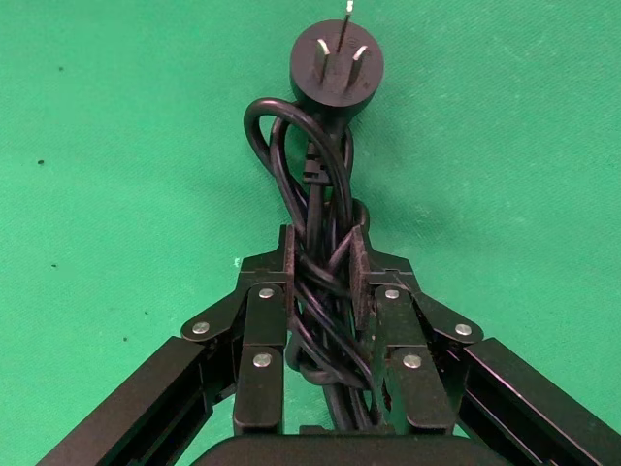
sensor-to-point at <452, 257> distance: 189 mm.
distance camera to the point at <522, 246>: 187 mm.
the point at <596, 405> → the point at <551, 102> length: 137 mm.
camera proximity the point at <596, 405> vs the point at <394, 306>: The point at <394, 306>.
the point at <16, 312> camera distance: 201 mm.
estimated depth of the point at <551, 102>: 182 mm.
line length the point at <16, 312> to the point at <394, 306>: 187 mm.
